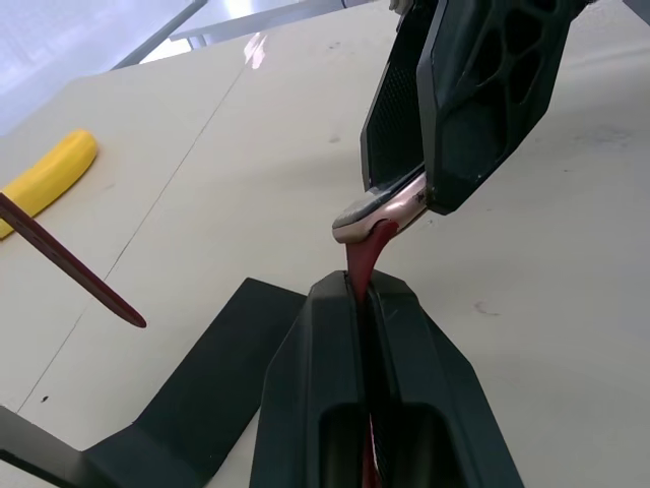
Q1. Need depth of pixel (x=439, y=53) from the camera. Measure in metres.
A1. Close to 0.075 m.

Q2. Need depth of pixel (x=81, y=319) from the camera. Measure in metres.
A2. Its depth is about 0.284 m.

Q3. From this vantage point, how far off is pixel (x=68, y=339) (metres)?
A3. Close to 0.274 m.

